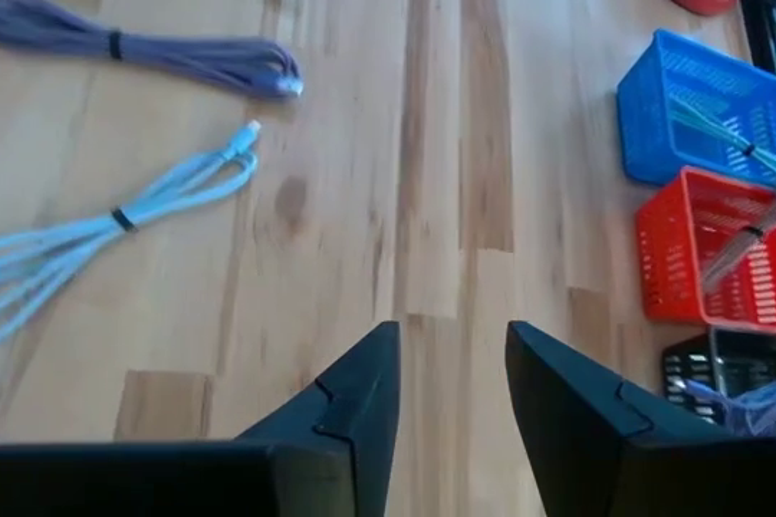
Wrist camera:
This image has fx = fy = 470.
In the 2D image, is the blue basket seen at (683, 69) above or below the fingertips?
The blue basket seen at (683, 69) appears above the fingertips in the 2D image.
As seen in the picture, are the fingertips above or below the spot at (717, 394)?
The fingertips appear above the spot at (717, 394) in the picture.
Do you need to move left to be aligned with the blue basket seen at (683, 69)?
No.
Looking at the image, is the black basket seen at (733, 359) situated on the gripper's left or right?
My answer: right.
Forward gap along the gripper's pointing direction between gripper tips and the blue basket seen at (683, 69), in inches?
About 13.1 in.
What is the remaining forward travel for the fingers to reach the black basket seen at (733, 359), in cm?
It's 20.3 cm.
